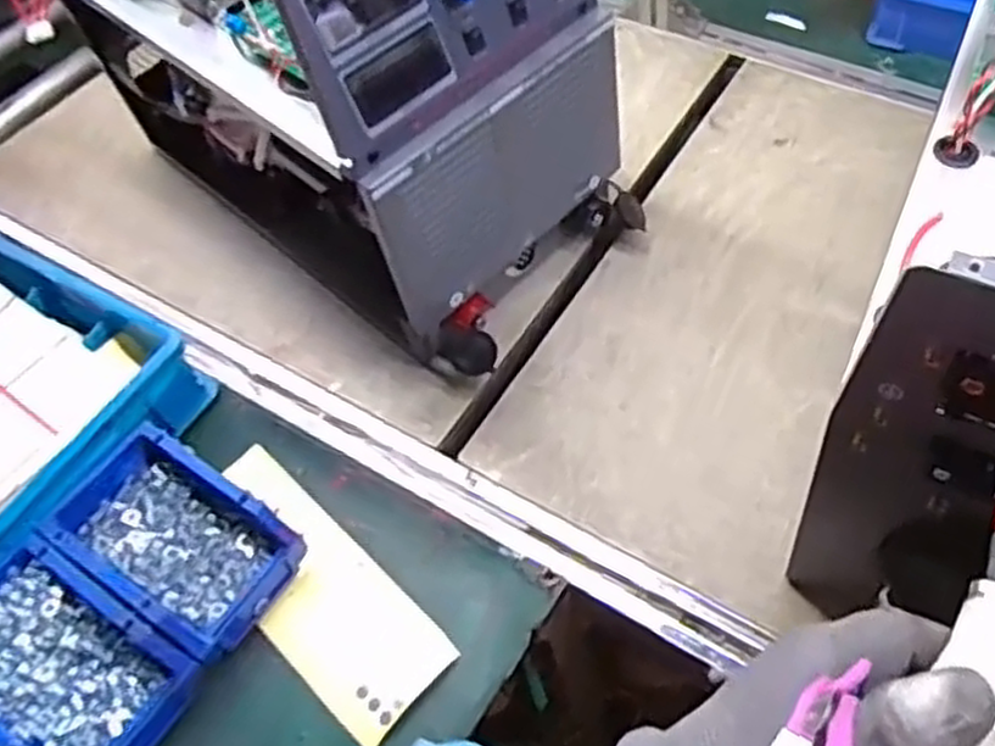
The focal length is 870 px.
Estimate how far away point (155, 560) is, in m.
0.619
